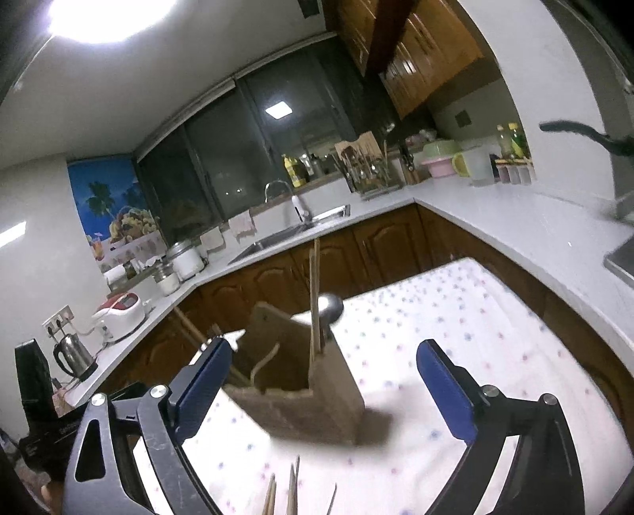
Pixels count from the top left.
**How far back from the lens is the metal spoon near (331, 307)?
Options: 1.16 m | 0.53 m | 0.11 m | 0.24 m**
0.24 m

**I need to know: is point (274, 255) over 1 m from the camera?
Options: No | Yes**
Yes

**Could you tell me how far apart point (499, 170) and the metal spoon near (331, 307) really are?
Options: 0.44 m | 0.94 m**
0.94 m

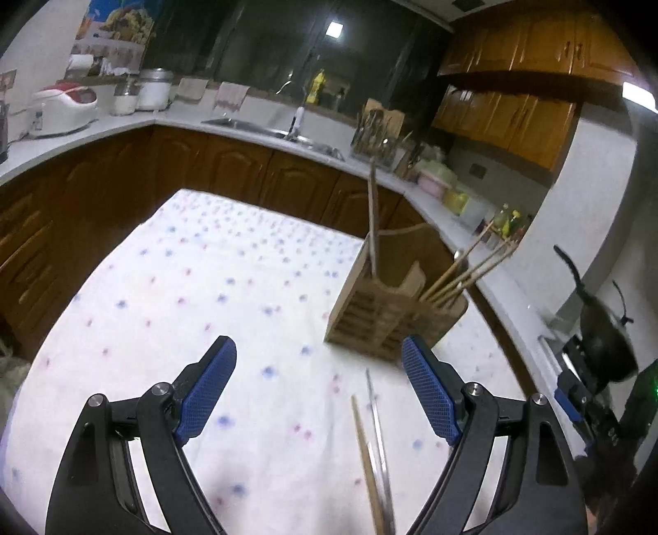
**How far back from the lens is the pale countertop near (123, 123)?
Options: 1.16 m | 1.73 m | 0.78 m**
0.78 m

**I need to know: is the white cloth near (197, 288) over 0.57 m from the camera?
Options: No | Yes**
No

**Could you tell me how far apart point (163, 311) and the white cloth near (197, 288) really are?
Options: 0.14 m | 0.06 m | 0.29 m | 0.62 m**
0.06 m

